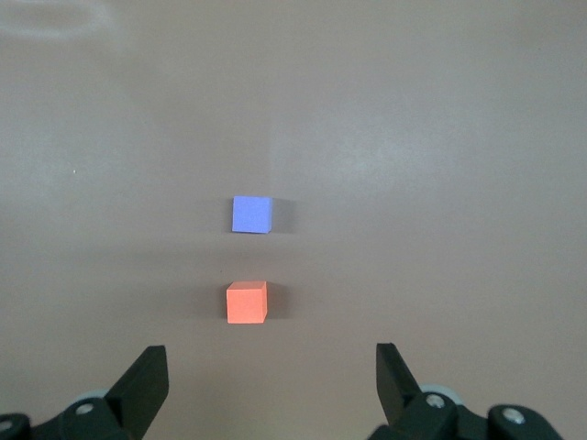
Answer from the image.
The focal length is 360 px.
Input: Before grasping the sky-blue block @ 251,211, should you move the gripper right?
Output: No.
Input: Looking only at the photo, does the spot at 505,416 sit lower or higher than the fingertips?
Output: Lower.
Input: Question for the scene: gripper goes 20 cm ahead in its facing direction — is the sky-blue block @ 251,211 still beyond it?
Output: Yes.
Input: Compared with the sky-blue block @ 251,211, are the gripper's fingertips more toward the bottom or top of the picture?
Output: Bottom.
